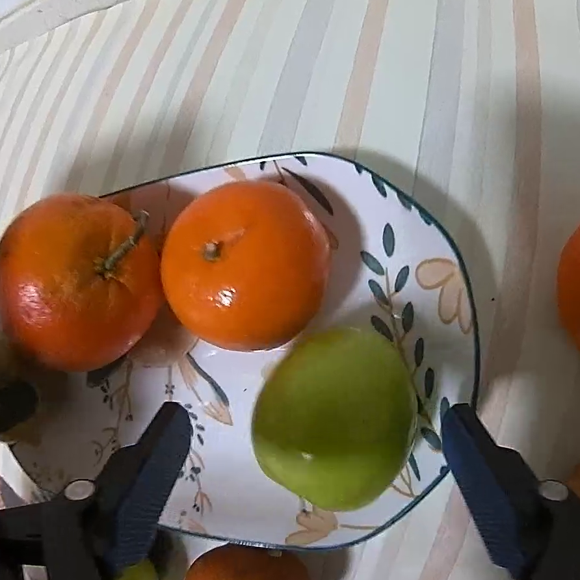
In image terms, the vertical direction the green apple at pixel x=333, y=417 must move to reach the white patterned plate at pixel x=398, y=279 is up.
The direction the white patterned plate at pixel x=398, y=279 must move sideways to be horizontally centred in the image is left.
